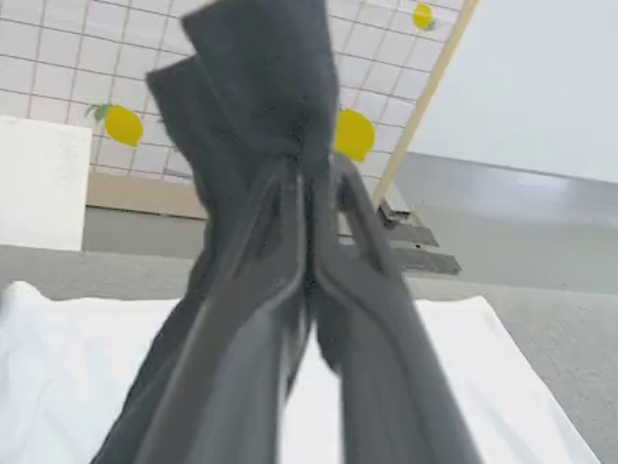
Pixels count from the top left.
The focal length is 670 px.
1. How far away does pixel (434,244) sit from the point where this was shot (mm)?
Approximately 1215 mm.
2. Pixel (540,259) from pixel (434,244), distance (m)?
That's roughly 0.257 m.
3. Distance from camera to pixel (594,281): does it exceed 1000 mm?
yes
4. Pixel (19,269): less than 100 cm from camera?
yes
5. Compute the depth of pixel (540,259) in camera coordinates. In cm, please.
I'd estimate 133.4 cm.
